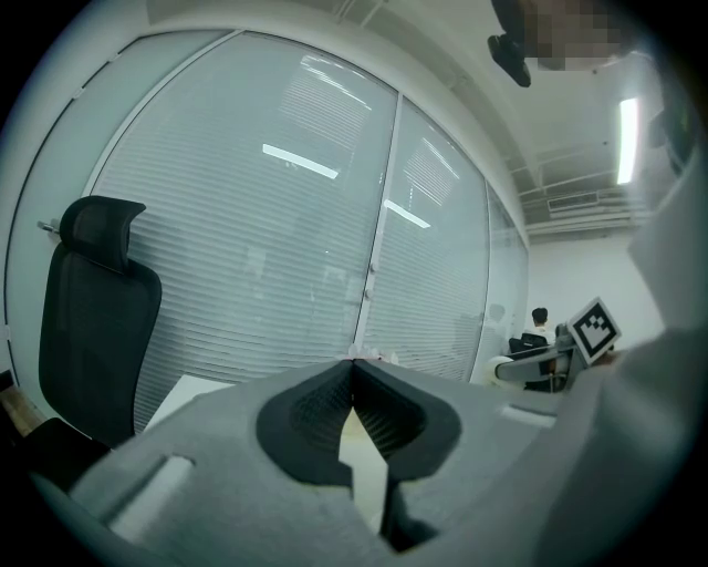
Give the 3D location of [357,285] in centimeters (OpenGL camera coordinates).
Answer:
(1.0, -1.6, -58.0)

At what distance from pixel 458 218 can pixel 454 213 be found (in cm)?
5.5

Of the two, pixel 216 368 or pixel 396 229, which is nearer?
pixel 216 368

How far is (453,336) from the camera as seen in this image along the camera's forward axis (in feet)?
2.85

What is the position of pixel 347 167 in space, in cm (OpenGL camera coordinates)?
(-2.7, 42.5, -55.8)

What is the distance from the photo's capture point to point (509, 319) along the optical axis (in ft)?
4.90

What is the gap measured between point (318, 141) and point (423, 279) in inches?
28.13

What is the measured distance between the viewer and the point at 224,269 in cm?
39.2

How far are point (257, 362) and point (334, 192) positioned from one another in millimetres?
605

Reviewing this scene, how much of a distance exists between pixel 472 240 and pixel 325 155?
103.5 cm

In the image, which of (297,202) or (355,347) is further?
(297,202)

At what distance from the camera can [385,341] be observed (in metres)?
0.64

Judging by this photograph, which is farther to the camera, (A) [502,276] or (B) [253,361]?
(A) [502,276]

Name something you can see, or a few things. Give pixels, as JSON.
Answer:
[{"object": "ceiling strip light", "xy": [626, 138]}]

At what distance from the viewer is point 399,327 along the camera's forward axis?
67.0 cm

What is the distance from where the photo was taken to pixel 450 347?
86.4 cm

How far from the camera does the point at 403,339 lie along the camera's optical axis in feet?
2.23

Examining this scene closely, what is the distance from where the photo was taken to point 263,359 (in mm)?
438
